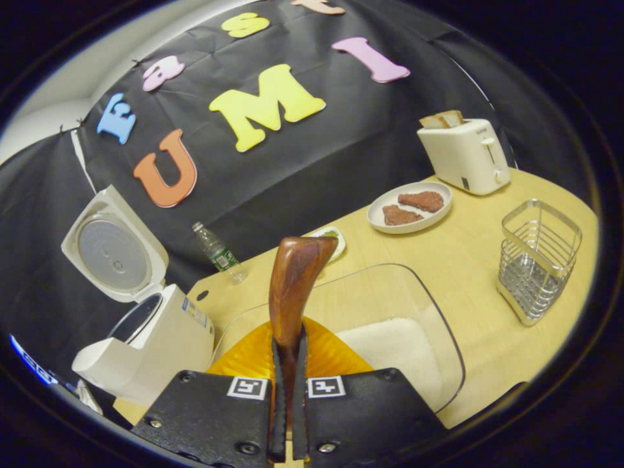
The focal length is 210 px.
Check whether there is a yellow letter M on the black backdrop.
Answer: Yes, a yellow letter M is on the black backdrop.
How far back from the lens is the point at (411, 308), in cm? Digits only.
Answer: 23.7
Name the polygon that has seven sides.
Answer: A heptagon.
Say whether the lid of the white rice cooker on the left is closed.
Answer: No, it's open.
Estimate the camera's range to the point at (292, 286). Use cm. Digits only.
Answer: 9.9
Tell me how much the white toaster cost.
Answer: Can't tell from the photo.
